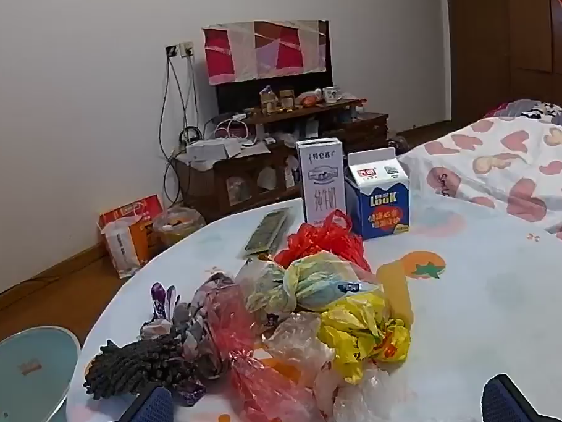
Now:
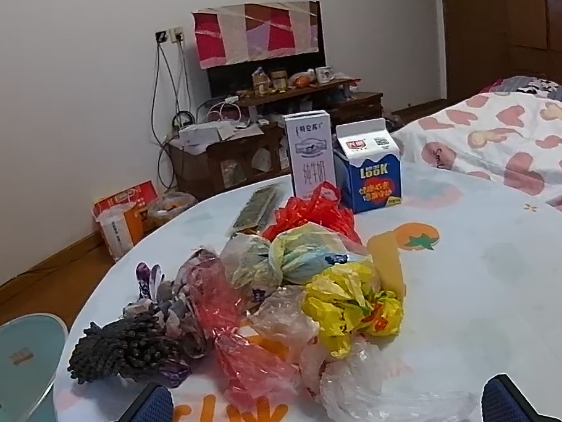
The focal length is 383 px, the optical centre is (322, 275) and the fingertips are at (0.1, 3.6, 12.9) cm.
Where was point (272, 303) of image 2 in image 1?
[286, 328]
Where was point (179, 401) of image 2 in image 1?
[194, 420]
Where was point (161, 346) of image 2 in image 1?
[182, 368]
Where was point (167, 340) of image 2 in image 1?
[187, 362]
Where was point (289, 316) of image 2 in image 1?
[303, 341]
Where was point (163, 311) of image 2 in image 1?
[181, 333]
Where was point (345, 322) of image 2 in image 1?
[359, 350]
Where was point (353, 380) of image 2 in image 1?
[365, 404]
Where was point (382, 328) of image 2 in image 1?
[391, 355]
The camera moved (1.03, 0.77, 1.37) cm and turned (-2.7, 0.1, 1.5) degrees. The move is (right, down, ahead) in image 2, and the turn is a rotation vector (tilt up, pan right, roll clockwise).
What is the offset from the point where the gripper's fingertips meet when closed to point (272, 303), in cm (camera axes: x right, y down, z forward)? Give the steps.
In image 1: (286, 328)
Lens distortion: small
With the camera's turn undone = (286, 328) rotated by (2.7, -0.1, -1.5) degrees = (287, 311)
Shift in x = 287 - 272 = 15 px
Pixels from centre = 287 - 322 = -35 px
Depth = (focal length * move right - pixels from centre * move ahead) / shift = (383 * 1.03 - (-35) * 1.37) / 15 = (394.49 - (-47.95)) / 15 = 442.44 / 15 = 29.5 cm
Right of the camera: about -4.0 cm
Down from the camera: about 2.2 cm
From the fingertips = (right, down, depth) - fingertips = (-4.0, 2.2, 29.5) - (0.1, 3.6, 12.9) = (-4.1, -1.4, 16.6) cm
Between the fingers? no
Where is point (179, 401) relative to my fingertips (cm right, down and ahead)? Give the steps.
In image 1: (194, 420)
Lens distortion: too large to triangulate
Depth: about 25.7 cm
Right of the camera: about -10.6 cm
Down from the camera: about 9.4 cm
From the fingertips = (right, down, depth) - fingertips = (-10.6, 9.4, 25.7) - (0.1, 3.6, 12.9) = (-10.7, 5.8, 12.8) cm
Between the fingers? no
